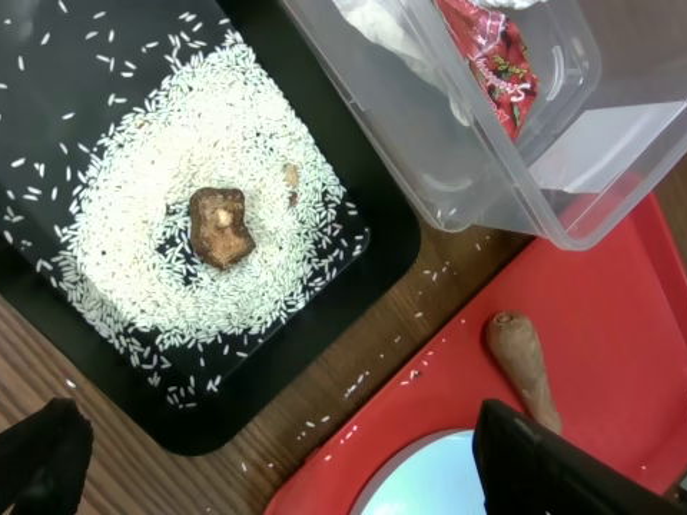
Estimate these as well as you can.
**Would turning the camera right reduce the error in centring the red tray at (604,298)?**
Yes.

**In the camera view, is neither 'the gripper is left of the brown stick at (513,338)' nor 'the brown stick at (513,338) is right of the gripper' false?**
Yes.

